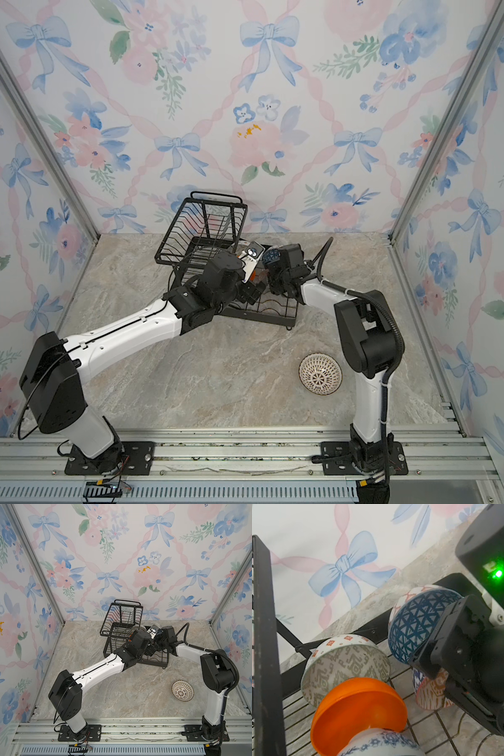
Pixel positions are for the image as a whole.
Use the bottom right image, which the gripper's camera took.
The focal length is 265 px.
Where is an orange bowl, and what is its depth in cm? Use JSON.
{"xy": [357, 712], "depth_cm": 29.8}
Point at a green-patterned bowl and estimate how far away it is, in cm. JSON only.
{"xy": [345, 667], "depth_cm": 32.5}
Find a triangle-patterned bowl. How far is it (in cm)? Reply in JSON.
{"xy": [415, 621], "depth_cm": 31.4}
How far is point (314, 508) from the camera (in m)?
0.418
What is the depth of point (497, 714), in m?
0.184
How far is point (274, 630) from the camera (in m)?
0.188
